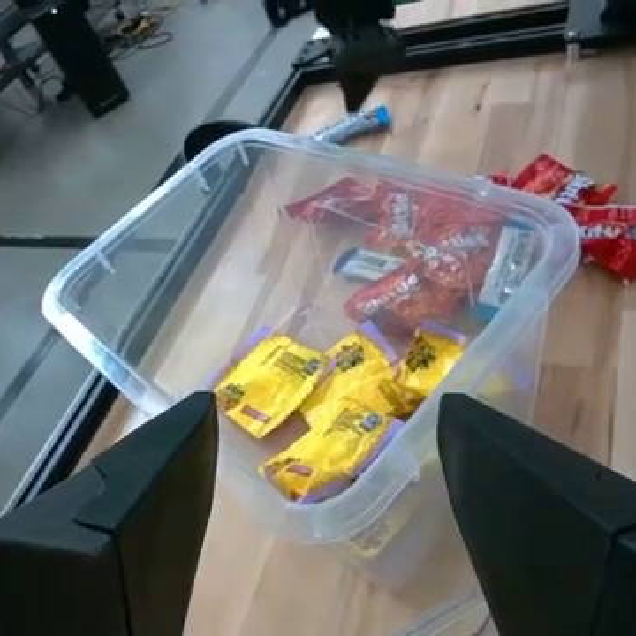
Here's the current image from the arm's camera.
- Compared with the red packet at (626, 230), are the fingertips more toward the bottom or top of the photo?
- Bottom
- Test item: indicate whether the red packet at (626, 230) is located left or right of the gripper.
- Right
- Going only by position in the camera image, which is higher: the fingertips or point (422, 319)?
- Point (422, 319)
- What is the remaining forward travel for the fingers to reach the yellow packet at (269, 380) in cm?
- Roughly 26.2 cm
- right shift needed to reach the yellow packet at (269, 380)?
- No
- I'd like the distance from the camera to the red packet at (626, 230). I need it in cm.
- Roughly 39.5 cm
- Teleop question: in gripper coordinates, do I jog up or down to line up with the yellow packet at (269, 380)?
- Down
